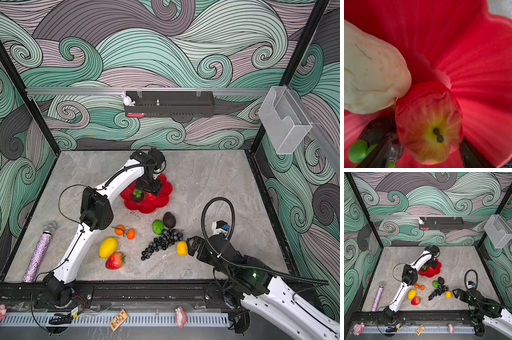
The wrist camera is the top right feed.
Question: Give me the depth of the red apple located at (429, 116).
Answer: The z-distance from the camera to the red apple located at (429, 116) is 3.0 inches.

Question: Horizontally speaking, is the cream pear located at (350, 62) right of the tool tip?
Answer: No.

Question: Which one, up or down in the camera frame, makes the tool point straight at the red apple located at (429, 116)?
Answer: Pointing the TCP at the red apple located at (429, 116) means moving it in the image up.

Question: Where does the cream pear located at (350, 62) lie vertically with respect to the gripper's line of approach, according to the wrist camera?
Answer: In the eye-in-hand camera, the up/down gap between the gripper's aim and the cream pear located at (350, 62) is 2.9 inches up.

